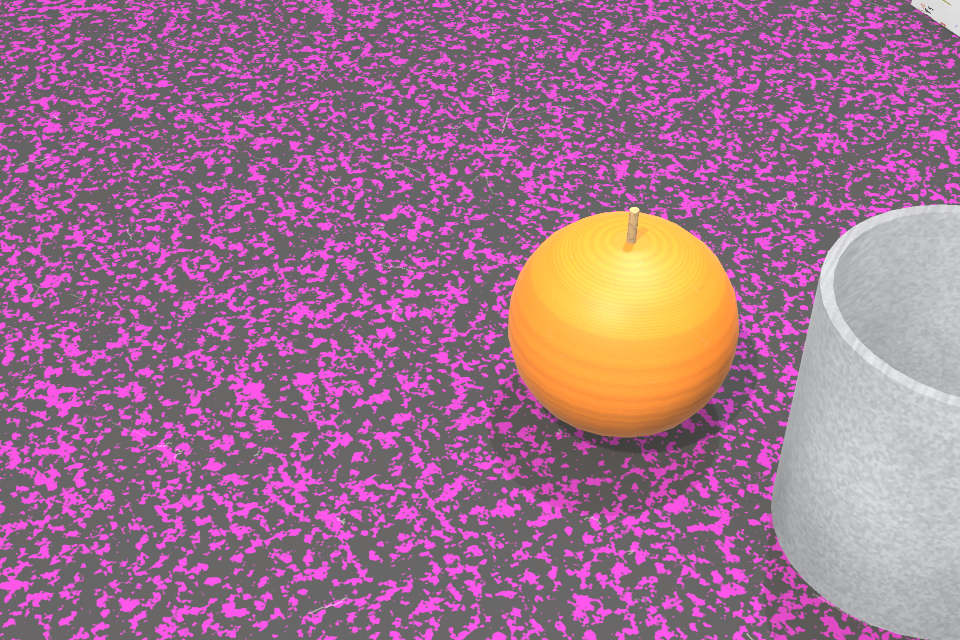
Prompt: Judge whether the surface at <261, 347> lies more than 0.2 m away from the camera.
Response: Yep.

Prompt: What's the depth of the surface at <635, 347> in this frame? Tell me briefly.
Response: The scene depth at the surface at <635, 347> is 0.363 m.

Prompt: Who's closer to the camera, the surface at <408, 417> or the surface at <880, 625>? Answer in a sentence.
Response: Of the surface at <408, 417> and the surface at <880, 625>, the shallower in depth is the surface at <880, 625>.

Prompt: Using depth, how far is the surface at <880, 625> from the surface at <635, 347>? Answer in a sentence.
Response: The estimated distance from the surface at <635, 347> to the surface at <880, 625> is 0.091 m.

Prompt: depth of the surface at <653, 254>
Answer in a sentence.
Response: The camera sees the surface at <653, 254> at a depth of 0.371 m.

